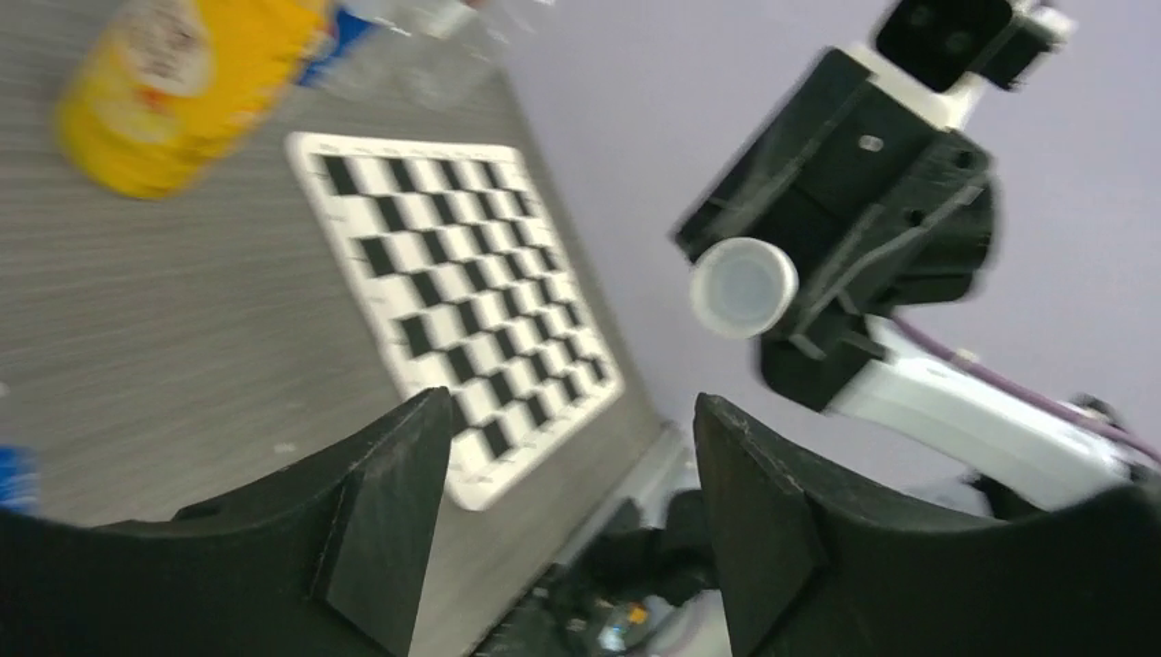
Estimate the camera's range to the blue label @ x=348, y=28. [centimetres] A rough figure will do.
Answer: Around 37cm
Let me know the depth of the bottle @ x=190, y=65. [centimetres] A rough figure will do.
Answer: Around 28cm
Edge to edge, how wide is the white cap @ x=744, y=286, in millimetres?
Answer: Around 29mm
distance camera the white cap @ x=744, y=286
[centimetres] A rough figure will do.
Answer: Around 18cm
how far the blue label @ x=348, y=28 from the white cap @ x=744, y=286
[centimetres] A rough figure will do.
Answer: Around 33cm
